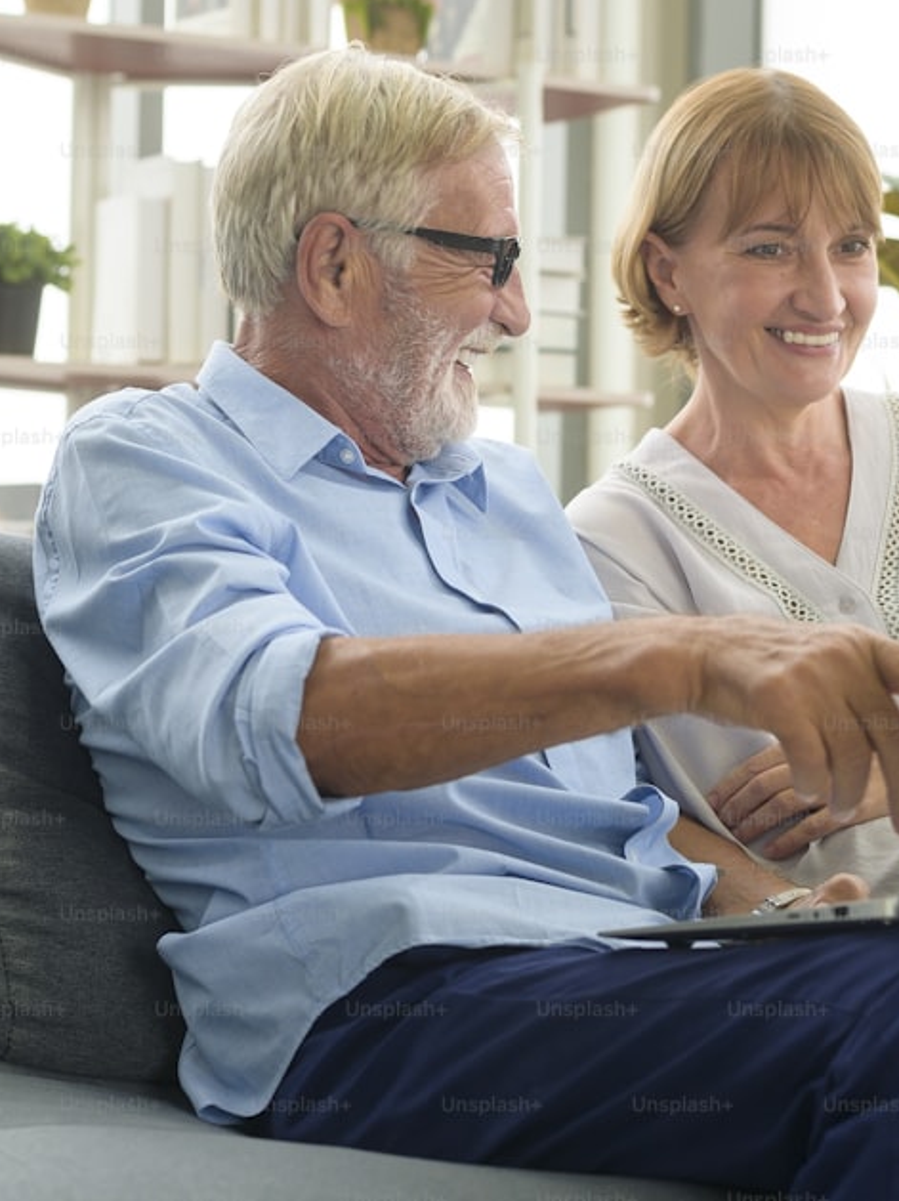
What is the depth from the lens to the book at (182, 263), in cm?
359.2
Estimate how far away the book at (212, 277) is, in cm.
362.1
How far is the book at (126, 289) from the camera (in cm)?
359.0
